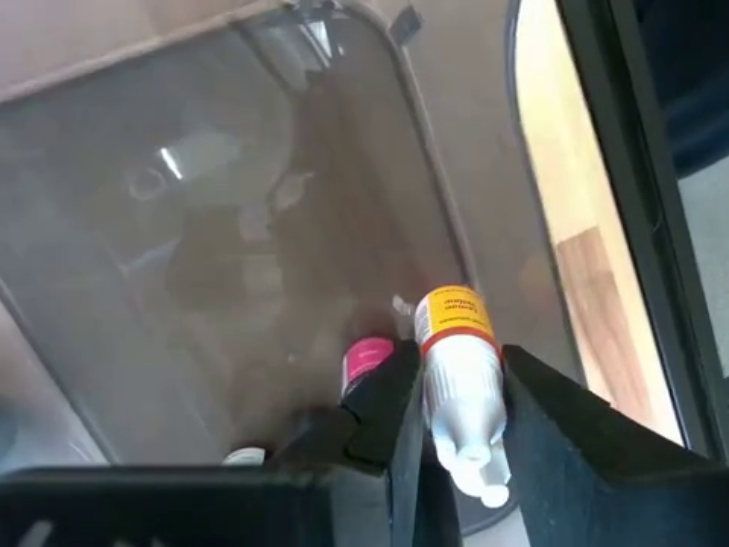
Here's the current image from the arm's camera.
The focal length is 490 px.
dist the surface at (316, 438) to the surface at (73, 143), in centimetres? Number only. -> 10.7
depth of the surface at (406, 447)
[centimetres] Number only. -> 7.3
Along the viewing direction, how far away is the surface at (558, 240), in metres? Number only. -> 0.144
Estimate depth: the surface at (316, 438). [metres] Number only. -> 0.066
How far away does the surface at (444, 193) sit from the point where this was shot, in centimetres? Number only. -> 13.9
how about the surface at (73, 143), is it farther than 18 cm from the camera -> nope
